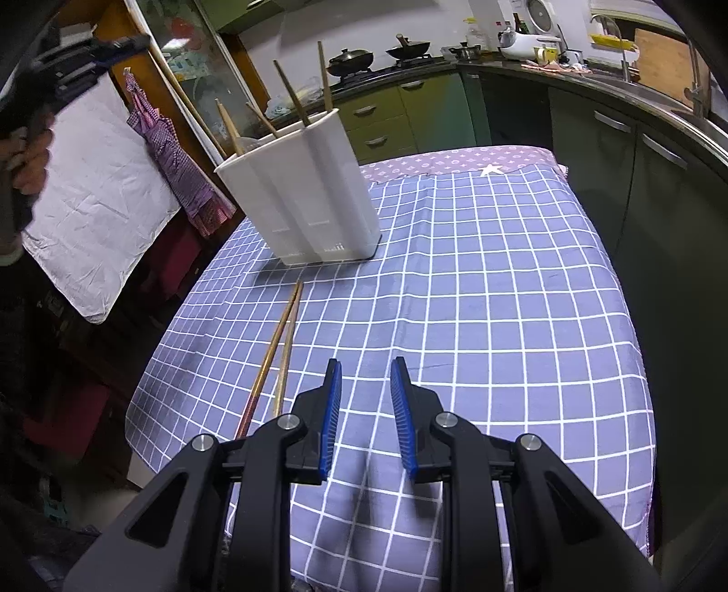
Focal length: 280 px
Seen from the camera, the point at 438,390 lies at a depth of 0.6 ft.
From the viewpoint of this photo, the point at 234,225 is 4.5 ft away.
From the point at 389,85 to the point at 442,80 it is 1.1 ft.
The distance between the lens and the point at 513,181 is 1.0 ft.
